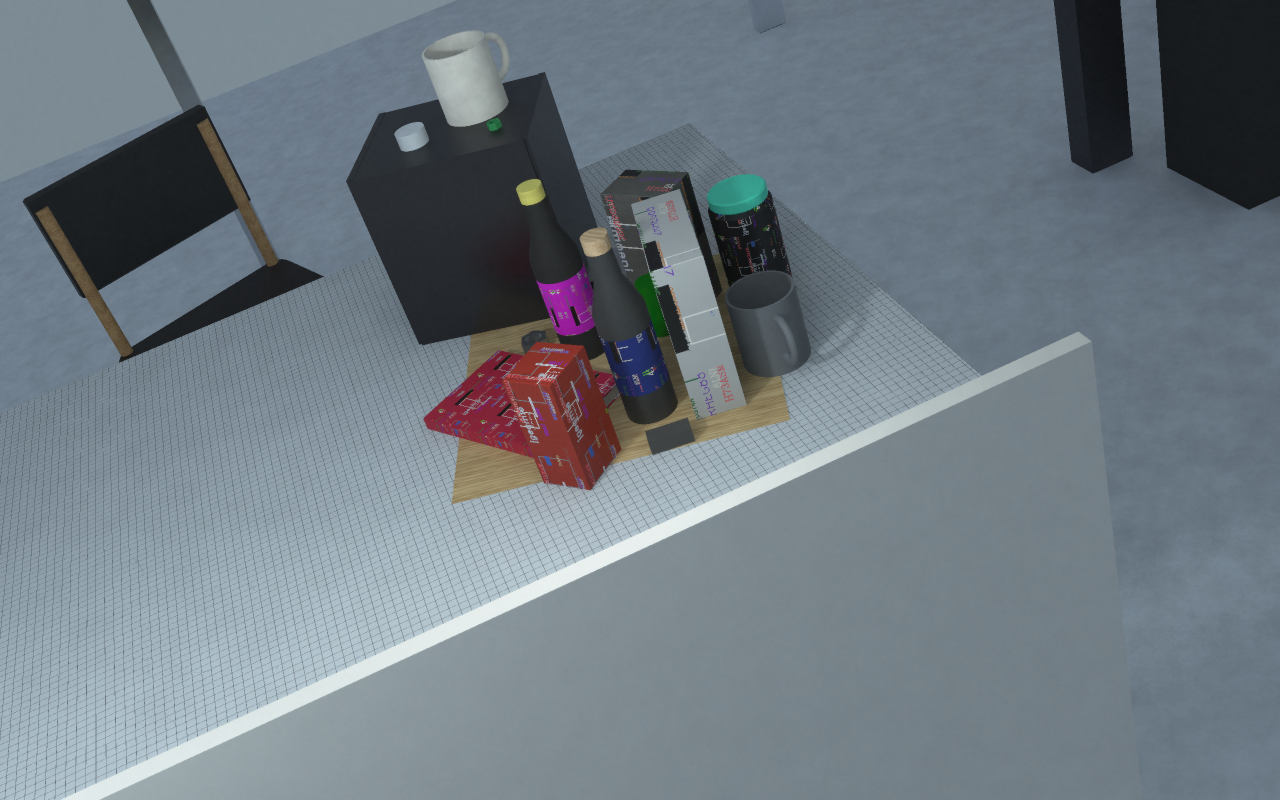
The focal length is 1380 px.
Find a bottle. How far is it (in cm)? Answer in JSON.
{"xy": [627, 335], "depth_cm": 147.8}
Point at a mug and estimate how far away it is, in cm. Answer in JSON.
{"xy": [768, 328], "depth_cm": 151.3}
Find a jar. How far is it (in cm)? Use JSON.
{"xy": [746, 227], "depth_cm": 159.7}
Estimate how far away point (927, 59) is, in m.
4.133
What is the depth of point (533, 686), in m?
1.185
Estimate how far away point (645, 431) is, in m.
1.505
